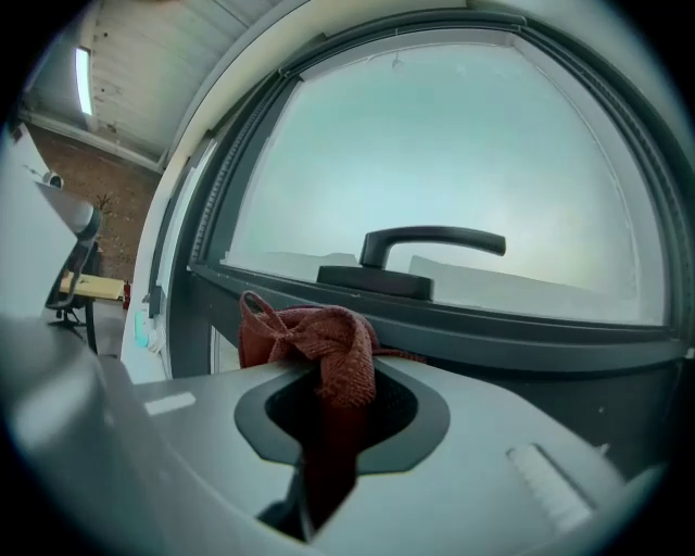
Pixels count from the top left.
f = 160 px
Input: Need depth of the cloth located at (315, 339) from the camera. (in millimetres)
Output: 79 mm from the camera.
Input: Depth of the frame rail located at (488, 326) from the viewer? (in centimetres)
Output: Somewhere near 8.3 cm.
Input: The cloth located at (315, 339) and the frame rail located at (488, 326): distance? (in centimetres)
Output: Around 10.7 cm.
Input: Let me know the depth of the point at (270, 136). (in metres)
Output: Looks like 0.392 m.
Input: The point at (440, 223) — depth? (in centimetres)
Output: The depth is 16.1 cm.
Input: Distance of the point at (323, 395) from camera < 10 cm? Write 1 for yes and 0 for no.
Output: 1
